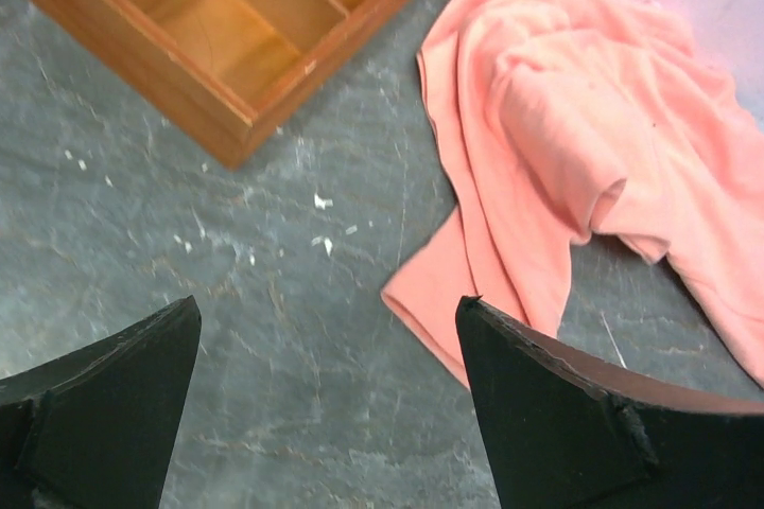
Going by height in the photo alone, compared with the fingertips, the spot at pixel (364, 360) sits lower.
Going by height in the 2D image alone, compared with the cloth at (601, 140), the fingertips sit lower.
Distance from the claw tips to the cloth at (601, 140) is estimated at 198 mm.
